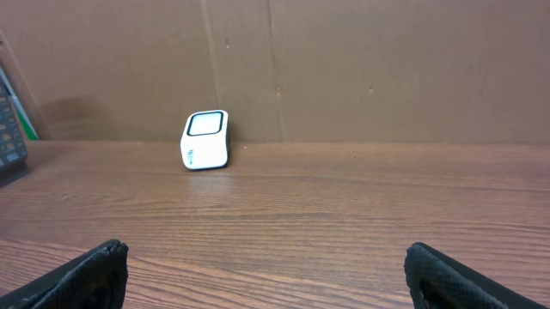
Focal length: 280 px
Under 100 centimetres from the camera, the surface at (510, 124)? yes
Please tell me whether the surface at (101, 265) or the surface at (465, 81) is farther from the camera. My answer is the surface at (465, 81).
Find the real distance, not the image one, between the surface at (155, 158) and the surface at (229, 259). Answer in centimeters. The distance is about 39.1 centimetres.
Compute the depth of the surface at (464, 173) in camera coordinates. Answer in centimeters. Maybe 45.4 centimetres.
